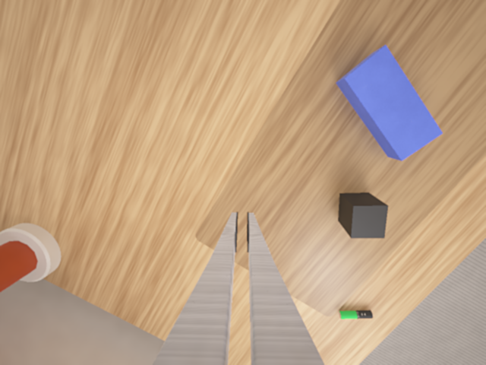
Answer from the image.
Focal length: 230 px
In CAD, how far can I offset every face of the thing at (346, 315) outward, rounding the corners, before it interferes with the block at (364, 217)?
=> 13.9 cm
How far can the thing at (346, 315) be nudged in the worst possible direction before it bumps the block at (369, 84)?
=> 22.1 cm
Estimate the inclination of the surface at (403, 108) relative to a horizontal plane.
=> 0°
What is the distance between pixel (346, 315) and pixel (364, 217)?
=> 17.2 cm
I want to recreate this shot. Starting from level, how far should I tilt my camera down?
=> 74°
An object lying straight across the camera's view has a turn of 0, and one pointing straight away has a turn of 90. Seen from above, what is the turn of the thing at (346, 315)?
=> 7°
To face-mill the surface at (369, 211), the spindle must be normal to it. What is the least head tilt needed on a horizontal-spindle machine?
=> 90°
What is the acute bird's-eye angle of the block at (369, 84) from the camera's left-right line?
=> 50°
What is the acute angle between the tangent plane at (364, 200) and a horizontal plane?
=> 90°
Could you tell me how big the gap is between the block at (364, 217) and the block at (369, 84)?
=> 4.8 cm
